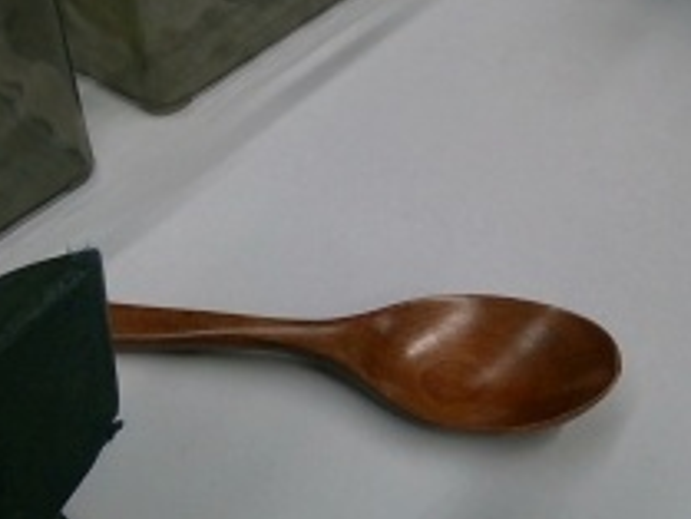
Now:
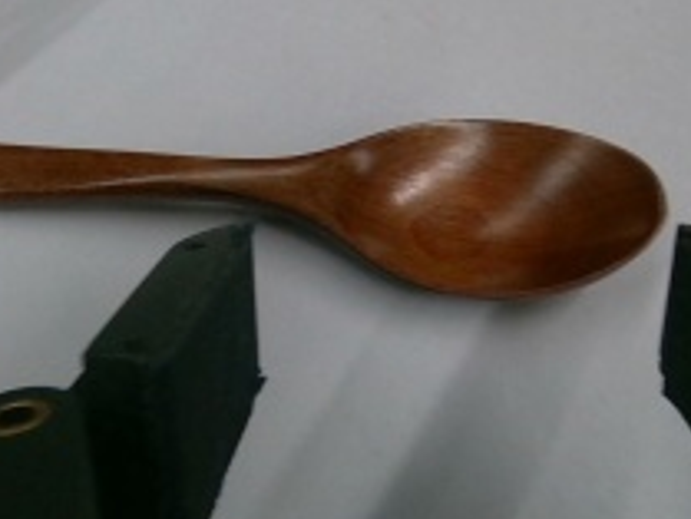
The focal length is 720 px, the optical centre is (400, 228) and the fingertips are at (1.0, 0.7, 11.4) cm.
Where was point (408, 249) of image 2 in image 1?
[418, 393]
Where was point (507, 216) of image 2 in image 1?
[496, 370]
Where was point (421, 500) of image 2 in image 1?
out of view
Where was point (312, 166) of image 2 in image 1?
[346, 327]
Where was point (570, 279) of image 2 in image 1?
[544, 419]
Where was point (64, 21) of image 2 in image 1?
[162, 213]
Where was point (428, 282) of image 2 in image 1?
[432, 418]
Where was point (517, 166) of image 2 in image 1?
[505, 332]
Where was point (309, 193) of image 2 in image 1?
[342, 347]
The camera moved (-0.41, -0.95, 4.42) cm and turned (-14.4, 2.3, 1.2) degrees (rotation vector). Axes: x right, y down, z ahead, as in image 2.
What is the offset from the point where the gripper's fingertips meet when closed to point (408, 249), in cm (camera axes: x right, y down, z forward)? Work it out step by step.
In image 1: (418, 393)
Lens distortion: small
Without the rotation = (418, 393) rotated by (14.4, -2.3, -1.2) degrees = (390, 209)
Shift in y = 209 − 249 = -40 px
Pixels from centre = 209 − 228 = -19 px
Depth = (focal length × move down − pixels from centre × move ahead) ÷ shift = (720 × (-0.95) − (-19) × 4.42) ÷ (-40) = (-684 − (-83.98)) ÷ (-40) = -600.02 ÷ (-40) = 15.0 cm
Right of the camera = (x − centre x) × depth ÷ focal length = (408 − 400) × 15.0 ÷ 720 = 0.2 cm
Down from the camera = (y − centre y) × depth ÷ focal length = (249 − 228) × 15.0 ÷ 720 = 0.4 cm
From the fingertips = (right, down, depth) − fingertips = (0.2, 0.4, 15.0) − (1.0, 0.7, 11.4) = (-0.8, -0.3, 3.6) cm
Between the fingers? no
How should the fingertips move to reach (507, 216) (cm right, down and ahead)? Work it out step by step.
In image 1: (496, 370)
Lens distortion: small
Without the rotation = (496, 370) rotated by (14.4, -2.3, -1.2) degrees = (466, 185)
Shift in x = 466 − 507 = -41 px
Pixels from centre = 466 − 400 = 66 px
Depth = (focal length × move right − pixels from centre × move ahead) ÷ shift = (720 × (-0.41) − 66 × 4.42) ÷ (-41) = (-295.2 − 291.72) ÷ (-41) = -586.92 ÷ (-41) = 14.3 cm
Right of the camera = (x − centre x) × depth ÷ focal length = (507 − 400) × 14.3 ÷ 720 = 2.1 cm
Down from the camera = (y − centre y) × depth ÷ focal length = (216 − 228) × 14.3 ÷ 720 = -0.2 cm
From the fingertips = (right, down, depth) − fingertips = (2.1, -0.2, 14.3) − (1.0, 0.7, 11.4) = (1.1, -0.9, 2.9) cm
Between the fingers? no
